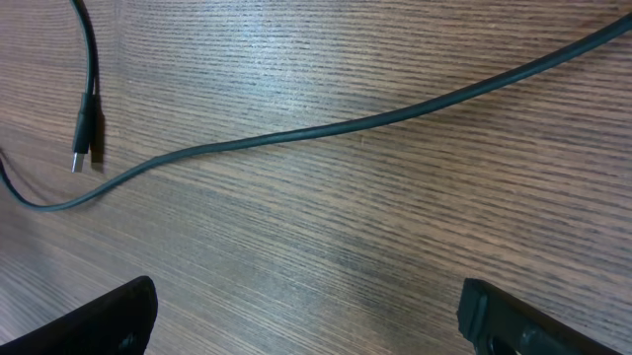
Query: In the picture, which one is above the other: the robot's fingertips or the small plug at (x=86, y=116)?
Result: The small plug at (x=86, y=116).
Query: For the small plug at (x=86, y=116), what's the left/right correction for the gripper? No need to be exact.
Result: Left: 0.14 m.
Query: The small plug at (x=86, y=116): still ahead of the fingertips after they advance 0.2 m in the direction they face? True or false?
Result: False.
